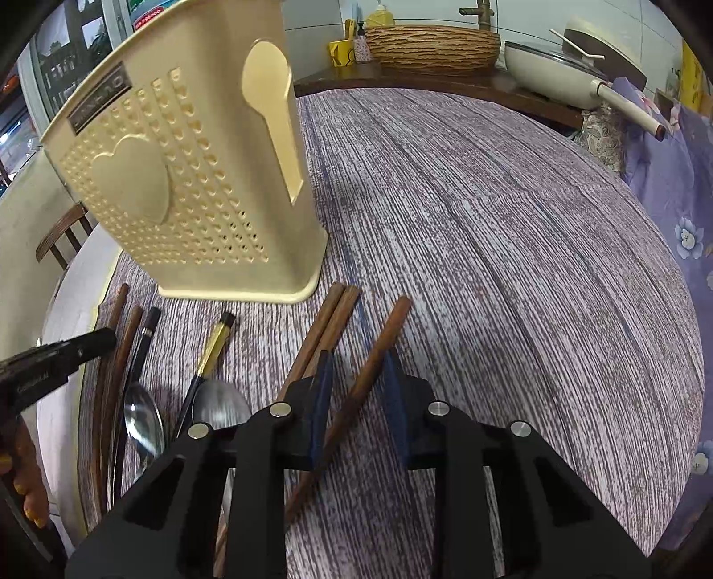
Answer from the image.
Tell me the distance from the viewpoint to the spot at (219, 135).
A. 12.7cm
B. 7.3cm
B
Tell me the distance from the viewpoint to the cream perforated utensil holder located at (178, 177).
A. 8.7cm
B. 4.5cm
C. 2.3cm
A
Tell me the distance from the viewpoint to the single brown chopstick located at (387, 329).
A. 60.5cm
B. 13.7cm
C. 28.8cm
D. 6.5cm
B
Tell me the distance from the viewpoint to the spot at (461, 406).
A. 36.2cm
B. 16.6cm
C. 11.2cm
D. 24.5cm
C
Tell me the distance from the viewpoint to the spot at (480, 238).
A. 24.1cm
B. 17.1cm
B
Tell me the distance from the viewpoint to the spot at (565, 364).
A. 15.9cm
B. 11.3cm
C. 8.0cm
B
